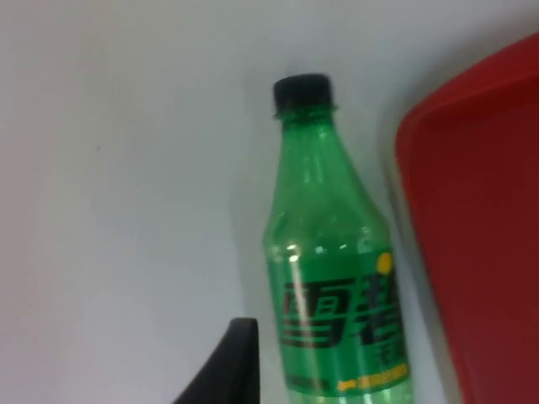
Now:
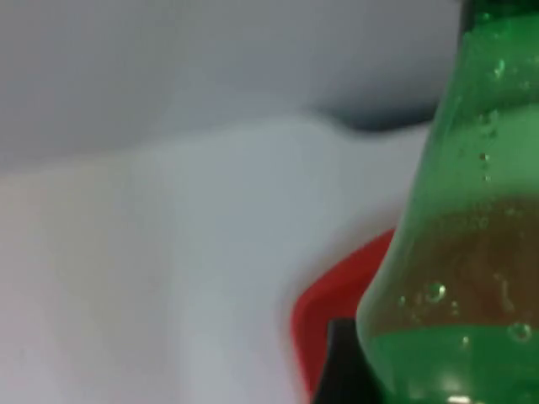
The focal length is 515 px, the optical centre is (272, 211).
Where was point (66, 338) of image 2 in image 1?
[143, 151]
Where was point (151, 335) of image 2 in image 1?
[233, 154]
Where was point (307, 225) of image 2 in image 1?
[423, 33]
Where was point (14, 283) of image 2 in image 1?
[84, 86]
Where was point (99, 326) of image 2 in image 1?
[177, 141]
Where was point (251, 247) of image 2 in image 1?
[351, 58]
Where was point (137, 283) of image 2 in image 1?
[218, 94]
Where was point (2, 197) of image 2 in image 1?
out of view
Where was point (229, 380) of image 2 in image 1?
hidden
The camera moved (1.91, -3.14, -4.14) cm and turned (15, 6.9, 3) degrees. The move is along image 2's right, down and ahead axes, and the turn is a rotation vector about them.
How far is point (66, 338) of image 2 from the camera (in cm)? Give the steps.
Same point in image 1: (143, 151)
Lens distortion: small
Without the rotation = (143, 151) rotated by (-15, -6.9, -3) degrees = (74, 296)
Disparity in y = 296 - 338 = -42 px
Pixels from centre = 296 - 211 = 85 px
Depth = (focal length * move down - pixels from centre * move ahead) / disparity = (515 * (-3.14) - 85 * (-4.14)) / (-42) = (-1617.1 - (-351.9)) / (-42) = -1265.2 / (-42) = 30.1 cm
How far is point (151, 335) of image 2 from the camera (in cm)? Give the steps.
Same point in image 1: (233, 154)
Lens distortion: small
Without the rotation = (233, 154) rotated by (-15, -6.9, -3) degrees = (170, 294)
Disparity in y = 294 - 335 = -41 px
Pixels from centre = 294 - 211 = 83 px
Depth = (focal length * move down - pixels from centre * move ahead) / disparity = (515 * (-3.14) - 83 * (-4.14)) / (-41) = (-1617.1 - (-343.62)) / (-41) = -1273.48 / (-41) = 31.1 cm
